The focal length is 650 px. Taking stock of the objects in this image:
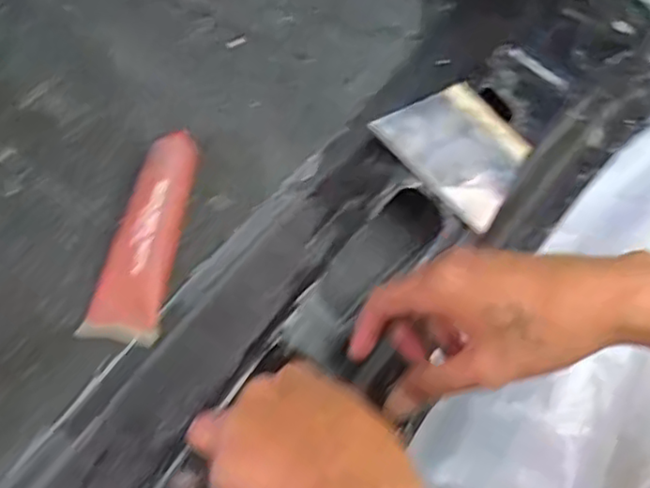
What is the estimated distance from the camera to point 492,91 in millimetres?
551

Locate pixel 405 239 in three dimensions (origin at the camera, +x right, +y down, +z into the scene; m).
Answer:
(0.062, -0.003, 0.496)

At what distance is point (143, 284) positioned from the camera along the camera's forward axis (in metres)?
0.455

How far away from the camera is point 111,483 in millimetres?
363

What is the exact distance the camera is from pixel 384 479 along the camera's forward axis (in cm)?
27.9

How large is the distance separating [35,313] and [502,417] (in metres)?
0.339

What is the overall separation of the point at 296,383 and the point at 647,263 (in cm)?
18.7

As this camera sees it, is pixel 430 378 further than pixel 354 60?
No

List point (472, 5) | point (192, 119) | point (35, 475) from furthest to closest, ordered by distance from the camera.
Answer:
1. point (472, 5)
2. point (192, 119)
3. point (35, 475)

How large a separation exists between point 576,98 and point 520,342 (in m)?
0.338

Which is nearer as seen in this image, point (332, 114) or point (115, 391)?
point (115, 391)

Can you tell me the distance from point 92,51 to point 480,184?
1.159 ft

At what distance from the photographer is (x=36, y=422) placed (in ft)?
1.344

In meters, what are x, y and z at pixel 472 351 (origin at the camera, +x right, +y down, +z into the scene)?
(0.074, 0.054, 0.328)

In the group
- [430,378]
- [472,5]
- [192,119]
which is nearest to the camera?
[430,378]

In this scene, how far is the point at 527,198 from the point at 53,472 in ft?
1.317

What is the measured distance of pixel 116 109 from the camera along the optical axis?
55.6 cm

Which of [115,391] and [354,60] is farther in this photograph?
[354,60]

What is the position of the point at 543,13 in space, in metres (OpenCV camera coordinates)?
(0.208, -0.219, 0.617)

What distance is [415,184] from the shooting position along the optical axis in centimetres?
48.5

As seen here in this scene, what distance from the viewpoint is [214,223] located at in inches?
19.34

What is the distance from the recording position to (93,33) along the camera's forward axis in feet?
1.876

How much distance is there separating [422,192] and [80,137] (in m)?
0.288
